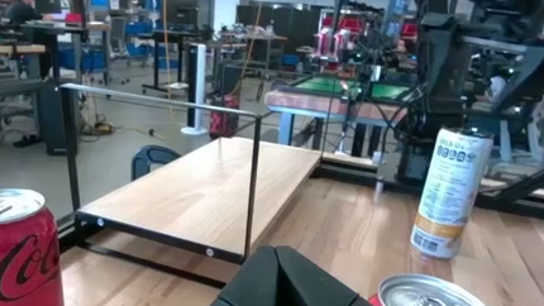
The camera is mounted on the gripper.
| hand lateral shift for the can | right: 23.6 cm |
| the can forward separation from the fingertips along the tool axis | 35.7 cm |
